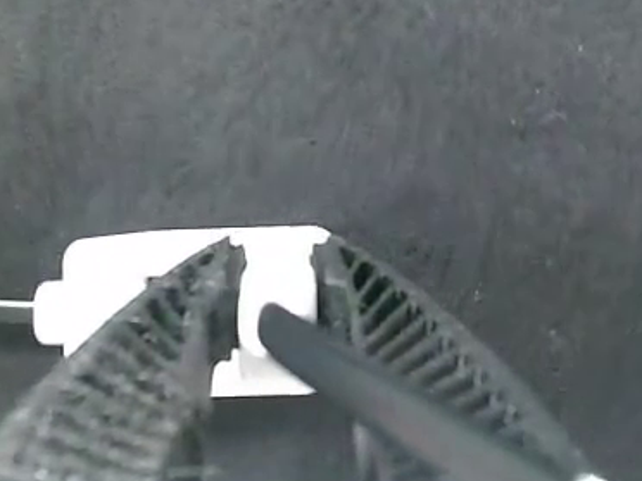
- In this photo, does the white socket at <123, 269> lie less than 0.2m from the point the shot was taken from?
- yes
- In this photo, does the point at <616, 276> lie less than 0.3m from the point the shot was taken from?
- yes
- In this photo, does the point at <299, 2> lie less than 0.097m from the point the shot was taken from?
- no
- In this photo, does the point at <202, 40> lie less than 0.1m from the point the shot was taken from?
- no
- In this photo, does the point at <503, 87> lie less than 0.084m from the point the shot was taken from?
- no
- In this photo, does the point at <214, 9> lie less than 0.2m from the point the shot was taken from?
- yes
